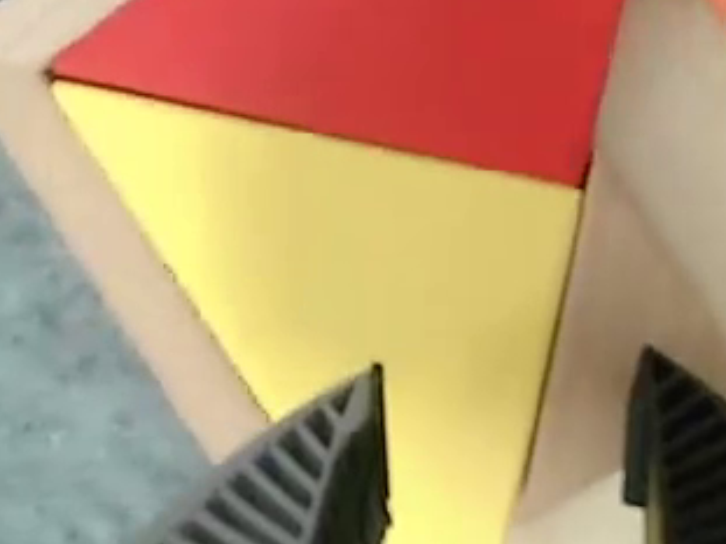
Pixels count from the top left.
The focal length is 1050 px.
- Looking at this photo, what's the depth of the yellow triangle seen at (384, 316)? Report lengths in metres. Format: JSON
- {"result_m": 0.140}
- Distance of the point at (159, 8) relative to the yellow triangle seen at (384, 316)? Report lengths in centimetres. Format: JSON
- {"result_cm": 5.0}
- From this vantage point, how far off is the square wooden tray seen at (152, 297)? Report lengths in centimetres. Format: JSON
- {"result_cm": 14.9}
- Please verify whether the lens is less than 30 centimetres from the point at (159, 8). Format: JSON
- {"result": true}
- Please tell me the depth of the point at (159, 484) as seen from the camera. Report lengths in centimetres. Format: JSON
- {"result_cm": 16.2}
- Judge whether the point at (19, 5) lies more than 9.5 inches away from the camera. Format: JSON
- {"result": false}
